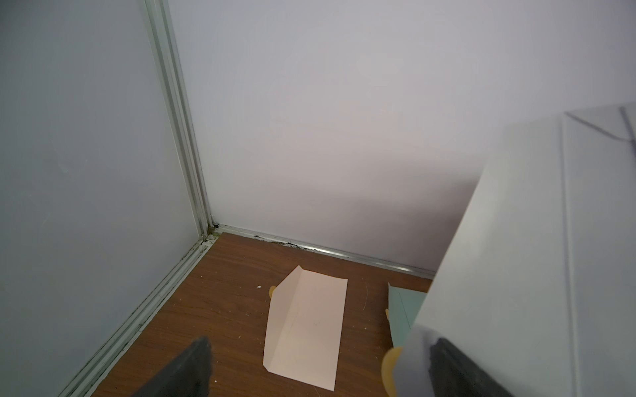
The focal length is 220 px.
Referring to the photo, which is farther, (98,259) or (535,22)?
(98,259)

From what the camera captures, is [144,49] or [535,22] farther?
[144,49]

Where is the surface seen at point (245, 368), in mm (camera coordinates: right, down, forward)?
(-118, 232, 364)

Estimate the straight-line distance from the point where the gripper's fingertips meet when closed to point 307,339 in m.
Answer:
0.353

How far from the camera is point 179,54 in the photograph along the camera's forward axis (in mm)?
427

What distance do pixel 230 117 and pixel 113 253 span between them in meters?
0.320

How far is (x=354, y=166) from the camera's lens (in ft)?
1.538

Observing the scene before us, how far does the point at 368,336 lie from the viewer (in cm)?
42.6

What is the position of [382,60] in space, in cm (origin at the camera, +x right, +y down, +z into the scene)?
(10.7, -23.9, 36.7)

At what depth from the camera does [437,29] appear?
33.5 centimetres

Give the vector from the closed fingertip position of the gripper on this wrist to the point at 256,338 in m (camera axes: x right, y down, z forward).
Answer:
(-0.110, 0.155, 0.304)

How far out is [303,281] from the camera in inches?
19.96

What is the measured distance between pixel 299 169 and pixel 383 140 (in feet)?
0.610

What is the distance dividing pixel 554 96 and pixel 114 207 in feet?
2.424

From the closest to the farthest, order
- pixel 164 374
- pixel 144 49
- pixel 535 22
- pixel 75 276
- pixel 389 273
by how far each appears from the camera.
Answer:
pixel 164 374, pixel 535 22, pixel 75 276, pixel 144 49, pixel 389 273

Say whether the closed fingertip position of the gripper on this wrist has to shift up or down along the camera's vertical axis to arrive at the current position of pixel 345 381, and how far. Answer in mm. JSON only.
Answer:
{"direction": "down", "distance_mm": 203}

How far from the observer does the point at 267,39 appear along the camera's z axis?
0.384m

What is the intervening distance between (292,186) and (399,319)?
0.351 m

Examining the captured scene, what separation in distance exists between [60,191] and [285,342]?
1.303 ft

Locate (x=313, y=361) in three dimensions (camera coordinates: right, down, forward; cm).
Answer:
(-0.7, 23.2, 38.1)

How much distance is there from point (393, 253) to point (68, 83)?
0.637 m

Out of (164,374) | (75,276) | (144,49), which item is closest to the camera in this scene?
(164,374)

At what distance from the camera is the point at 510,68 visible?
1.119 ft

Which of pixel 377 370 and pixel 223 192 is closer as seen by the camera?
pixel 377 370

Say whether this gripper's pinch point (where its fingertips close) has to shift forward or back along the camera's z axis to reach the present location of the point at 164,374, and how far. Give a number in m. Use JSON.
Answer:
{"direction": "back", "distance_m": 0.023}

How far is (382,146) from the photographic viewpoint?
0.436 meters

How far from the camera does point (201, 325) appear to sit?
40.7cm
